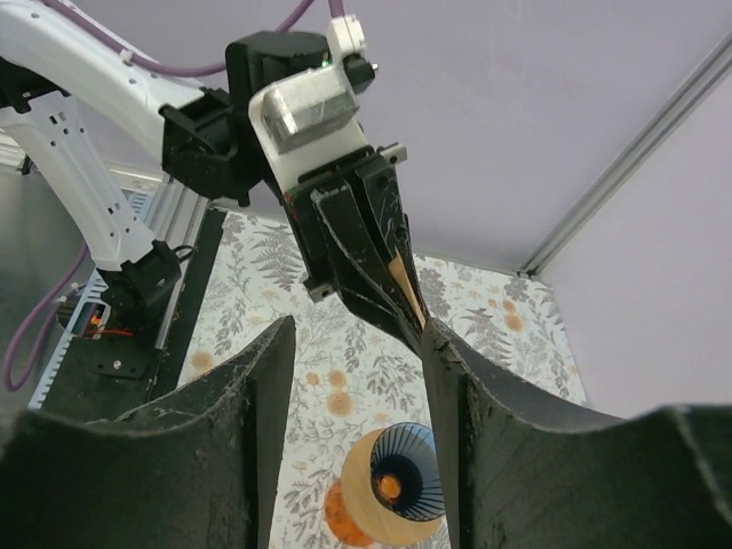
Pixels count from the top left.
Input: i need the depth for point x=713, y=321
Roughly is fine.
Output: Looks like 63 centimetres.
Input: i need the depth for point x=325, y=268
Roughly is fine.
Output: Looks like 30 centimetres.
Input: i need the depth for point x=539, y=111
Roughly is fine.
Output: Looks like 75 centimetres.
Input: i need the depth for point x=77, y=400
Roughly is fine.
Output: Looks like 56 centimetres.
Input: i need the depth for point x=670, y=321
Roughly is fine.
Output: Looks like 70 centimetres.
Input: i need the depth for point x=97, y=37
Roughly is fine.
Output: Looks like 35 centimetres.
